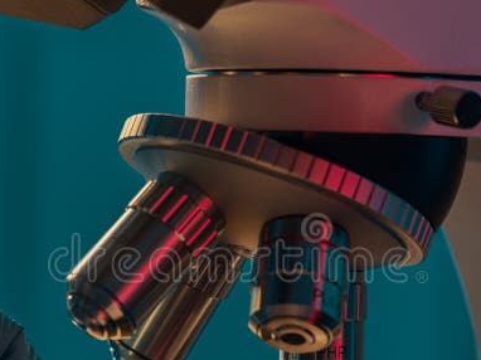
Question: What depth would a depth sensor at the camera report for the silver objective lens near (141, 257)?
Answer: 16 inches from the camera.

